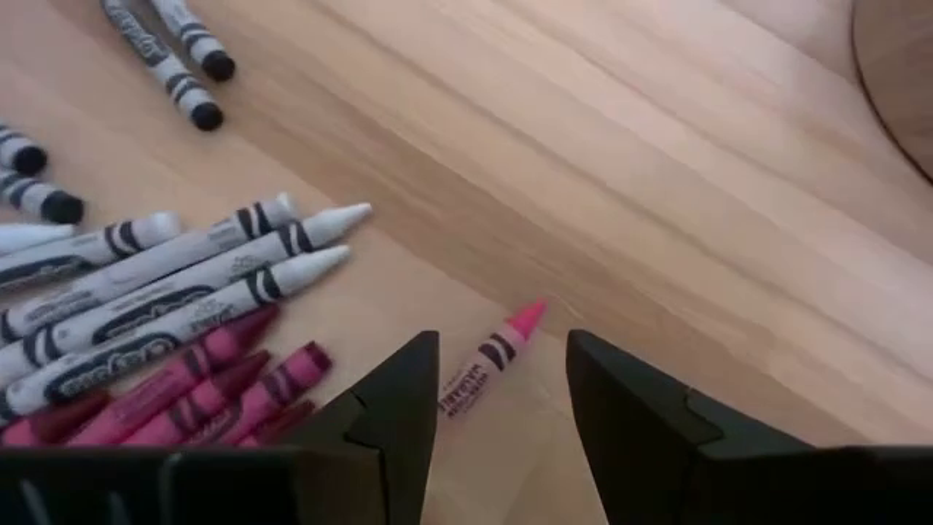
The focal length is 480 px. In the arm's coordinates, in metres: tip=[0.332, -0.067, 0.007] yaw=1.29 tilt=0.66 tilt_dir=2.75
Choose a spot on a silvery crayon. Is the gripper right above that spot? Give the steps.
Silvery crayon: at (44, 263)
Going straight down, the gripper lands at: (498, 352)
Gap right in the picture: about -0.111 m
Gap up in the picture: about 0.018 m
Picture right, in the arm's axes = (cos(yaw), sin(yaw)) = (cos(1.29), sin(1.29)) = (0.277, 0.961)
Picture up, in the arm's axes = (-sin(yaw), cos(yaw)) = (-0.961, 0.277)
Move = gap right * picture right + gap up * picture up = -0.111 * (0.277, 0.961) + 0.018 * (-0.961, 0.277) = (-0.048, -0.102) m
New position = tip + move = (0.332, -0.067) + (-0.048, -0.102) = (0.284, -0.169) m
Length of the move = sqrt((-0.048)^2 + (-0.102)^2) = 0.113 m
Lined up (within 0.02 m)? 0.113 >= 0.02, so no
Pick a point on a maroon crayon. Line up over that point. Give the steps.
Maroon crayon: at (177, 423)
Going straight down, the gripper lands at: (498, 352)
Gap right in the picture: about -0.075 m
Gap up in the picture: about -0.018 m
Picture right, in the arm's axes = (cos(yaw), sin(yaw)) = (cos(1.29), sin(1.29)) = (0.277, 0.961)
Picture up, in the arm's axes = (-sin(yaw), cos(yaw)) = (-0.961, 0.277)
Move = gap right * picture right + gap up * picture up = -0.075 * (0.277, 0.961) + (-0.018) * (-0.961, 0.277) = (-0.003, -0.077) m
New position = tip + move = (0.332, -0.067) + (-0.003, -0.077) = (0.329, -0.144) m
Length of the move = sqrt((-0.003)^2 + (-0.077)^2) = 0.077 m
Already lined up (within 0.02 m)? 0.077 >= 0.02, so no
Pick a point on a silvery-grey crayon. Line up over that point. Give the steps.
Silvery-grey crayon: at (89, 369)
Going straight down, the gripper lands at: (498, 352)
Gap right in the picture: about -0.096 m
Gap up in the picture: about -0.007 m
Picture right, in the arm's axes = (cos(yaw), sin(yaw)) = (cos(1.29), sin(1.29)) = (0.277, 0.961)
Picture up, in the arm's axes = (-sin(yaw), cos(yaw)) = (-0.961, 0.277)
Move = gap right * picture right + gap up * picture up = -0.096 * (0.277, 0.961) + (-0.007) * (-0.961, 0.277) = (-0.020, -0.094) m
New position = tip + move = (0.332, -0.067) + (-0.020, -0.094) = (0.312, -0.161) m
Length of the move = sqrt((-0.020)^2 + (-0.094)^2) = 0.096 m
Already lined up (within 0.02 m)? 0.096 >= 0.02, so no
